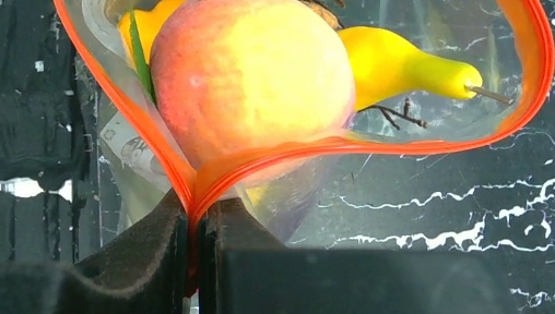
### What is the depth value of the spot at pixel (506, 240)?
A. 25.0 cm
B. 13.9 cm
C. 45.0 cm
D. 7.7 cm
C. 45.0 cm

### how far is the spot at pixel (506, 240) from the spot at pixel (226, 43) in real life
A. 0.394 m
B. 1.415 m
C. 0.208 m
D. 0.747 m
A. 0.394 m

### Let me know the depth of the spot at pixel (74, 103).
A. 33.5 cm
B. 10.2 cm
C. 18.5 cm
A. 33.5 cm

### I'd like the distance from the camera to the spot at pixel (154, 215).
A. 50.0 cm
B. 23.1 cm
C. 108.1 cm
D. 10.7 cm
D. 10.7 cm

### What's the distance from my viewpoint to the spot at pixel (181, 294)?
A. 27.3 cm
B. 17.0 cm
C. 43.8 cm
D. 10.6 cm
D. 10.6 cm

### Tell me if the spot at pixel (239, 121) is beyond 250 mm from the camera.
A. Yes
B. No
B. No

